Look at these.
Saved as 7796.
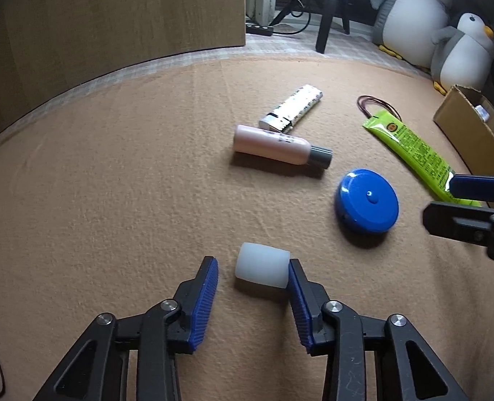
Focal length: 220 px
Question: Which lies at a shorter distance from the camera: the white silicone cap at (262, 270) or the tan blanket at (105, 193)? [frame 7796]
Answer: white silicone cap

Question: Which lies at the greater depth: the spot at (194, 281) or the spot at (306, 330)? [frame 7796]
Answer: spot at (194, 281)

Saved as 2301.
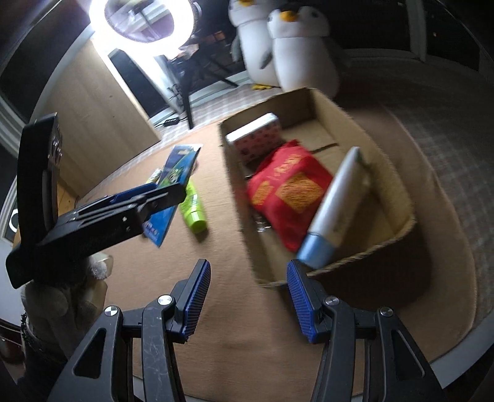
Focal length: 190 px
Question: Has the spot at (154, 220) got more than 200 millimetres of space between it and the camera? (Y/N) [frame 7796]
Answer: N

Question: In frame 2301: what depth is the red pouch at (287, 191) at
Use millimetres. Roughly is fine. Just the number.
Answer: 196

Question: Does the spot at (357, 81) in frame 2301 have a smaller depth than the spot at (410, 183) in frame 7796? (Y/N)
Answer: N

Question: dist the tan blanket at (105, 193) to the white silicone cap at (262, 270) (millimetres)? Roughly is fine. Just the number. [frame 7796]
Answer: 131

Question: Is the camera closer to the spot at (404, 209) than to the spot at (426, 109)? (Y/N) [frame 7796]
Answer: Y

